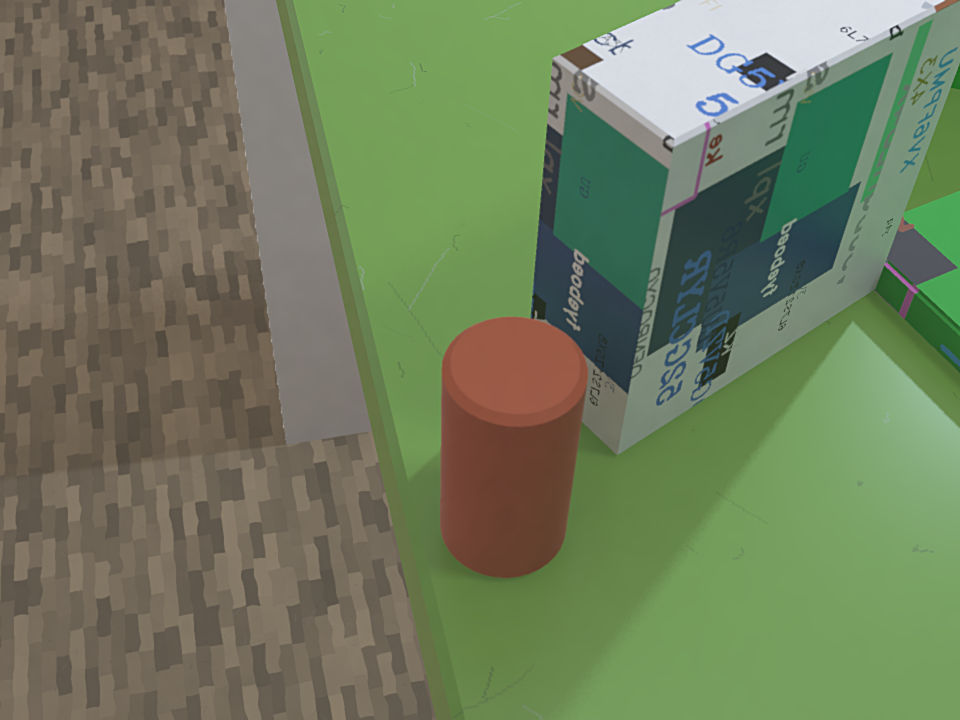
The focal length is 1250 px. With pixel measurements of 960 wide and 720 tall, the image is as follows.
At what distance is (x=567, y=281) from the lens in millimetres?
238

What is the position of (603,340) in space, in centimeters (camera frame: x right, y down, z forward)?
(2.3, -0.4, 23.7)

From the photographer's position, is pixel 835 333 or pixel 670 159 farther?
pixel 835 333

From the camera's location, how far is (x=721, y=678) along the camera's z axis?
222 mm

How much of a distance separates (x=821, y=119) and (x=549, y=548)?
9.1 cm

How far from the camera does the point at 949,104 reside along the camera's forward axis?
0.337 m

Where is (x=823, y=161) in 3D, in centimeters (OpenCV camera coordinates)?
(6.3, -3.7, 23.0)

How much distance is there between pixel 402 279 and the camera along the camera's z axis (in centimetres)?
28.6

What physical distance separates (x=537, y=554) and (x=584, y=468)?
0.028 metres

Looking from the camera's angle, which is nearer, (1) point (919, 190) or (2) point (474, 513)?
(2) point (474, 513)

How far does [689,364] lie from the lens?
0.248 metres

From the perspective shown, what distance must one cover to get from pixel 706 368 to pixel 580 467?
0.108 ft

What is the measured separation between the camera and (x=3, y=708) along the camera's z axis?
95.4cm

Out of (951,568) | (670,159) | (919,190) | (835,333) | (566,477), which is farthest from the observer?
(919,190)

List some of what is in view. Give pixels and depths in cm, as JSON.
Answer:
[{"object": "cylinder", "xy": [509, 443], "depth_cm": 20.2}]

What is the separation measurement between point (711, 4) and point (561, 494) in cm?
9.0

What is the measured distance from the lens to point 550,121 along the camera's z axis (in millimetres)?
218

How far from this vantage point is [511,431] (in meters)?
0.200
